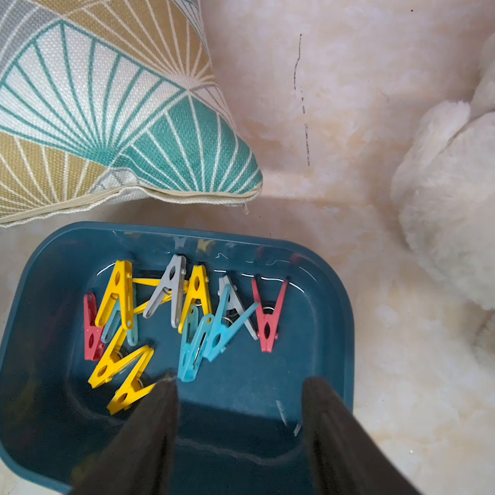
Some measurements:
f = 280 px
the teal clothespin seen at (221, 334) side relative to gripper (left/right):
left
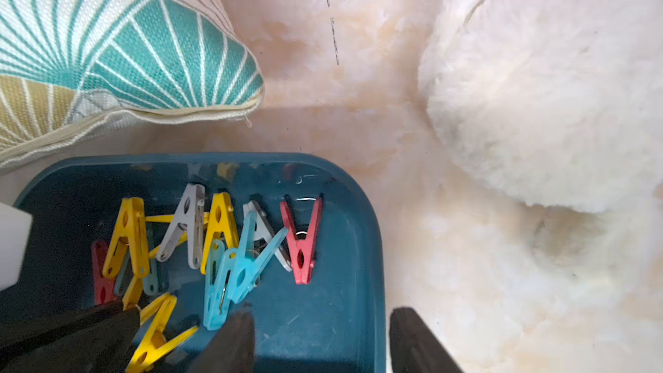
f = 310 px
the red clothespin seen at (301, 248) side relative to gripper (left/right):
left
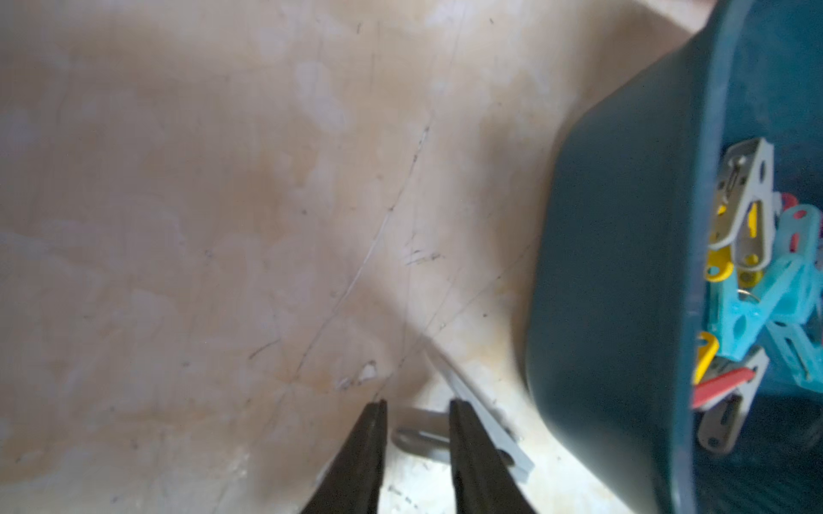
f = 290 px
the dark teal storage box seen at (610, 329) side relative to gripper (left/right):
right
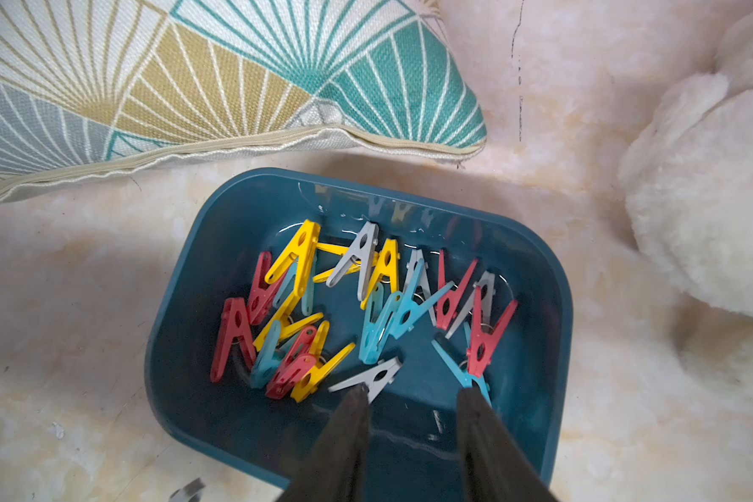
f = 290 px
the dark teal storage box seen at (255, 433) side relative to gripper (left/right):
left
